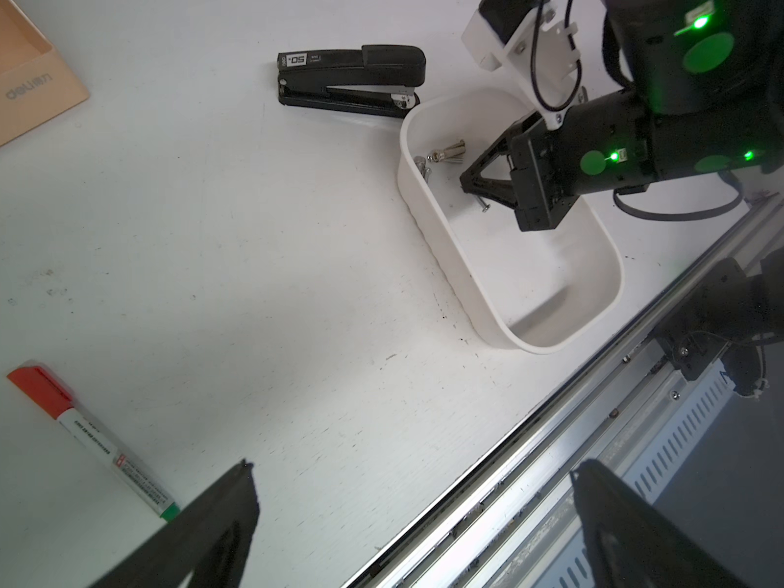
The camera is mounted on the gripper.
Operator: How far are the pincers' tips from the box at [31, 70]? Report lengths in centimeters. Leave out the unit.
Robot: 38.5
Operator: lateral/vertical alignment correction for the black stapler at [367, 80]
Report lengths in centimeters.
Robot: 5.3 left / 11.6 up
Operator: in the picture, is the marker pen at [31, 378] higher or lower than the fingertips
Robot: higher
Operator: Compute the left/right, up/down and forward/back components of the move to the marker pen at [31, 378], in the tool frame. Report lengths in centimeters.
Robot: 26.6 left / 6.4 down / 11.3 forward
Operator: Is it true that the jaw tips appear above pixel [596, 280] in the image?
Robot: no
